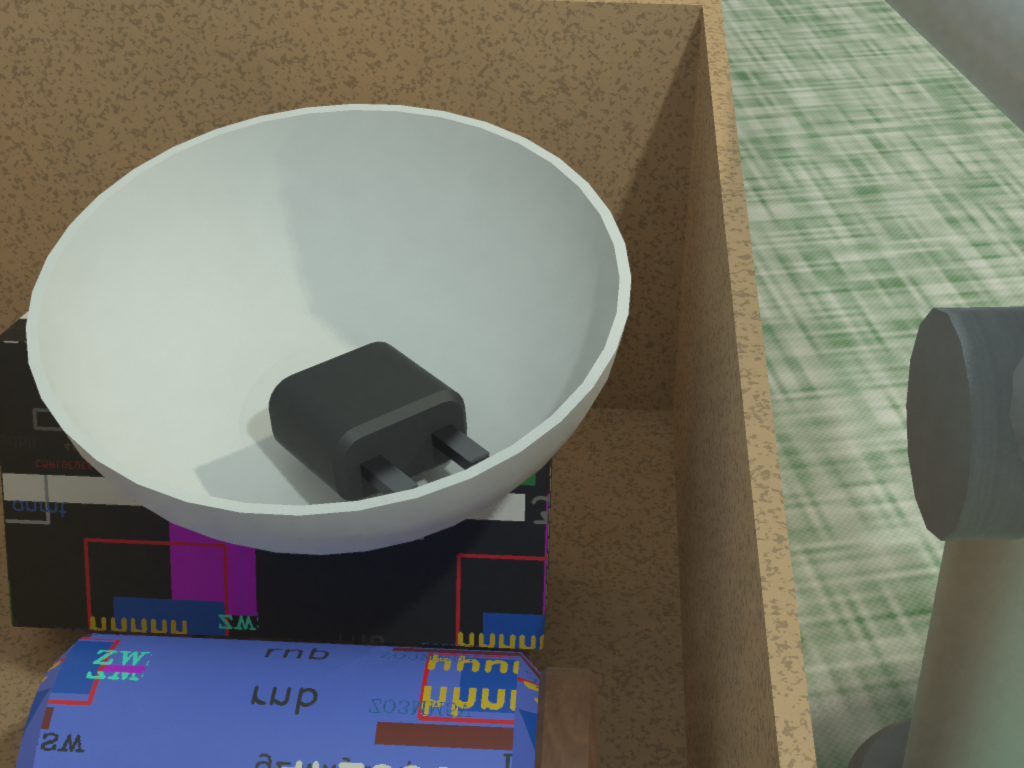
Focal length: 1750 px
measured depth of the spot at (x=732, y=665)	0.39 meters.
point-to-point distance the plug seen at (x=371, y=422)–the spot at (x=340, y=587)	0.11 meters.
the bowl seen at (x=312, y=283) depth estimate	0.53 meters.
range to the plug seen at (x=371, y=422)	0.45 meters.
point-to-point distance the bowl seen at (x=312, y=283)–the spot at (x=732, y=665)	0.20 meters.
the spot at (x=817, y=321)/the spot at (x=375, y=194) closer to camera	The spot at (x=375, y=194).
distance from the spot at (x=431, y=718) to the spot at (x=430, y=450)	0.08 meters.
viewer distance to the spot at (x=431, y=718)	0.42 meters.
